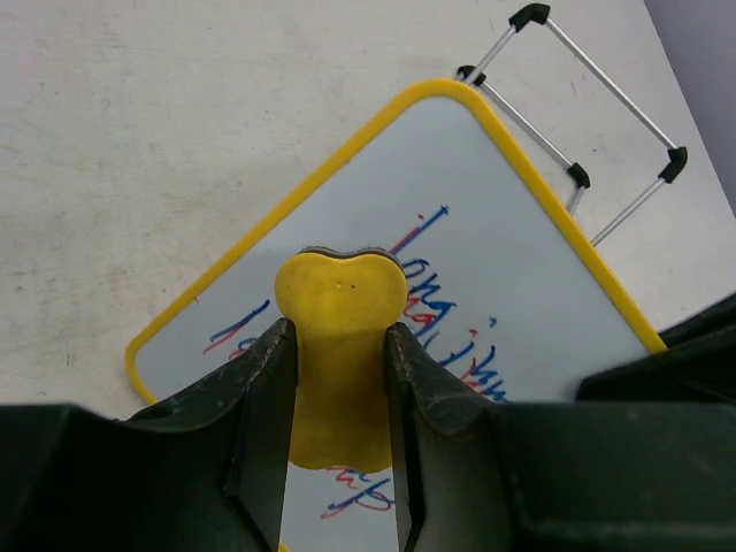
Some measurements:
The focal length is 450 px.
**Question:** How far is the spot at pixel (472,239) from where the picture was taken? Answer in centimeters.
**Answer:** 16.0 centimeters

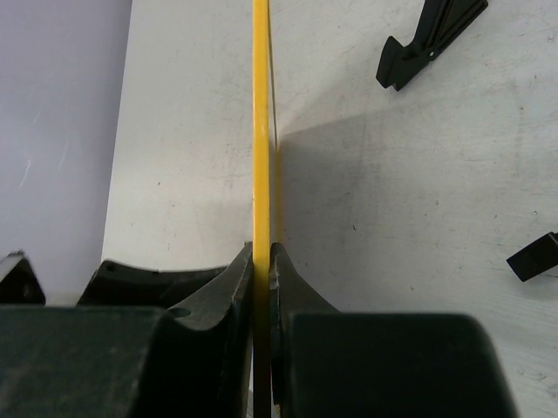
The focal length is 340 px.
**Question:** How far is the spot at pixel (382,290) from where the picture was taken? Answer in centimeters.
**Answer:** 24.2 centimeters

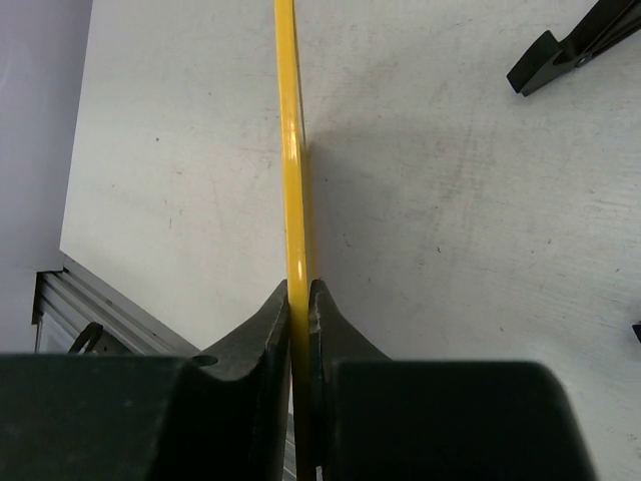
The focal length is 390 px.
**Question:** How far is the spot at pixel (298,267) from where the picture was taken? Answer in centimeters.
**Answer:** 11.4 centimeters

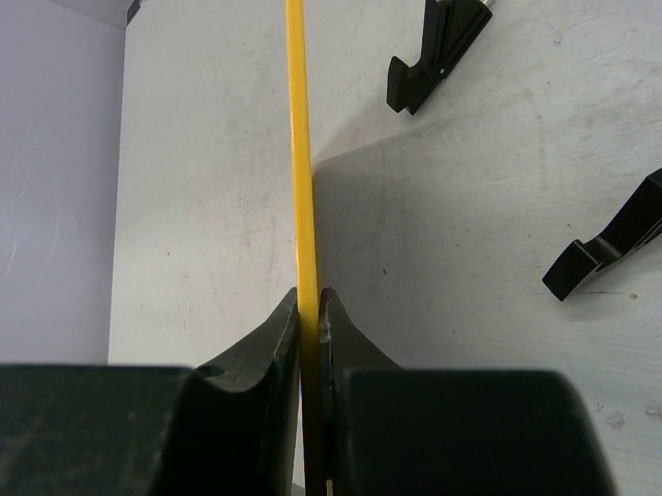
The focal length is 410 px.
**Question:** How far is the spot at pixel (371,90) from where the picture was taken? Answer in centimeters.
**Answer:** 29.7 centimeters

